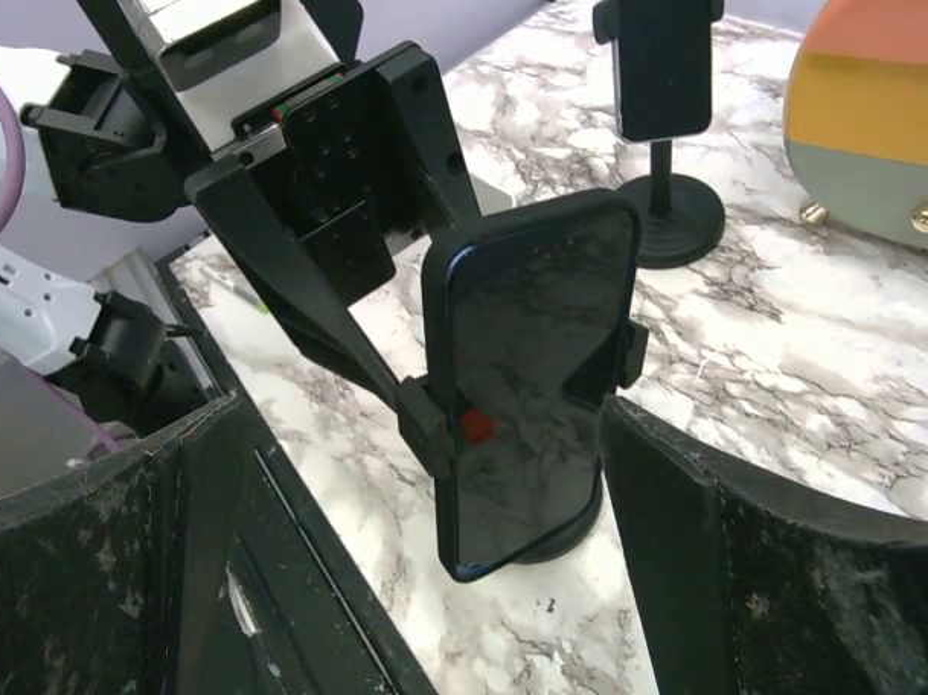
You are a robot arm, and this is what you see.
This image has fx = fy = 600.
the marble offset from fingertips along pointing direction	19 cm.
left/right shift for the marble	Right by 27 cm.
